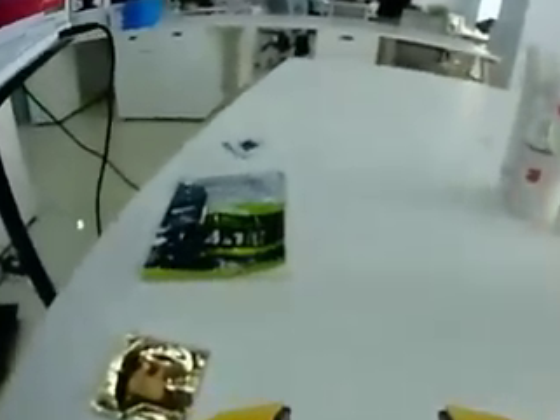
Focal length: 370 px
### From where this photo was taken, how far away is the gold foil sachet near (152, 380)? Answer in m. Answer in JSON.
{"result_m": 0.201}

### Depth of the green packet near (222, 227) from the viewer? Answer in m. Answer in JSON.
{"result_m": 0.327}

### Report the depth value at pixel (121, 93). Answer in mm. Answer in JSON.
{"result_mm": 2774}

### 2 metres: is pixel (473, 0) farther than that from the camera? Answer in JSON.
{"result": true}

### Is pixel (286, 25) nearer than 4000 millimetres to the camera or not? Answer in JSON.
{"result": true}

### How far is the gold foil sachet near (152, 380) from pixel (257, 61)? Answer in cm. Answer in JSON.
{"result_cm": 376.4}

